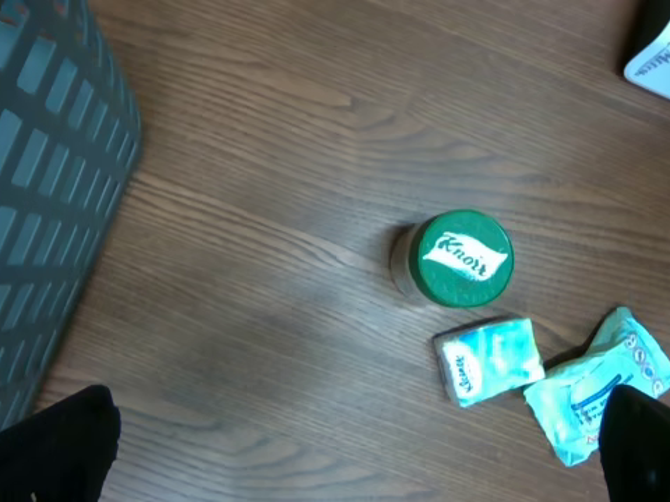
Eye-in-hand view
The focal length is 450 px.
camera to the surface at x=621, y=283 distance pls Approximately 394 millimetres.
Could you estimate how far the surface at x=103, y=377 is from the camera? Approximately 351 millimetres.
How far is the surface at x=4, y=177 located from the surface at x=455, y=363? Approximately 303 millimetres.
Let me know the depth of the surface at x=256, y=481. Approximately 355 millimetres.
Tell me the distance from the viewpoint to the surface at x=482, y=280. Approximately 296 millimetres.
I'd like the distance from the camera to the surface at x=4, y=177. Approximately 186 millimetres.
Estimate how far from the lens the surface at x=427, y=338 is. Approximately 375 millimetres.
